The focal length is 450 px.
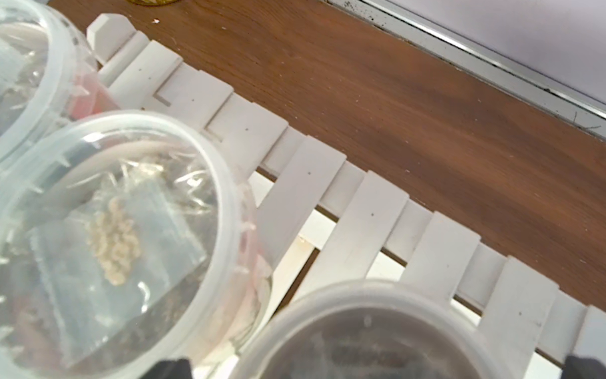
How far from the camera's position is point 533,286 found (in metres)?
0.162

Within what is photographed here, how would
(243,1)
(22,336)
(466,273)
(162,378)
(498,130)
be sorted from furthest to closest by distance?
(243,1)
(498,130)
(466,273)
(22,336)
(162,378)

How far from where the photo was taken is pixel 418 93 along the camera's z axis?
20.08 inches

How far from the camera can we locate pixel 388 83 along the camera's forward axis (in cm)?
52.2

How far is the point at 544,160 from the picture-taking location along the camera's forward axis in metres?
0.452

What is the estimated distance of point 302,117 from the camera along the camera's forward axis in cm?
52.8

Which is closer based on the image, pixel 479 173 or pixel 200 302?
pixel 200 302

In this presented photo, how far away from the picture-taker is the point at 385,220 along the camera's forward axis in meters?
0.177

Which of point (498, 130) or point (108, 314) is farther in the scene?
point (498, 130)

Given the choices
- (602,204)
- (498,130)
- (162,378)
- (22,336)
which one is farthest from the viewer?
(498,130)

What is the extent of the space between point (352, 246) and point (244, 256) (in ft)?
0.235

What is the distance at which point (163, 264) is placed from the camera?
11.6 cm

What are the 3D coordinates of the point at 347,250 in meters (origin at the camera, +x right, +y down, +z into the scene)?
(0.019, 0.021, 0.178)

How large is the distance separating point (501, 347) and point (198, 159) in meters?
0.121

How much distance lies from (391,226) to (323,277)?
0.032 metres

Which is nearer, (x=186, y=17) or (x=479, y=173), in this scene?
(x=479, y=173)

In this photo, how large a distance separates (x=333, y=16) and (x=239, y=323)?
0.506 metres

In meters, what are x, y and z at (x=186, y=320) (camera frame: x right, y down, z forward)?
(-0.025, 0.027, 0.109)

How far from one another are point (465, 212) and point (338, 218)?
0.312 meters

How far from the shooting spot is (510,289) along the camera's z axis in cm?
16.3

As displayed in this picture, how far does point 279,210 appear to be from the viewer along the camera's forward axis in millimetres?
188

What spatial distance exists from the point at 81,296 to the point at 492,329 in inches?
5.15

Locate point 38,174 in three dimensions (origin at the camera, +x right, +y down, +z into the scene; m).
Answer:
(-0.067, -0.005, 0.127)
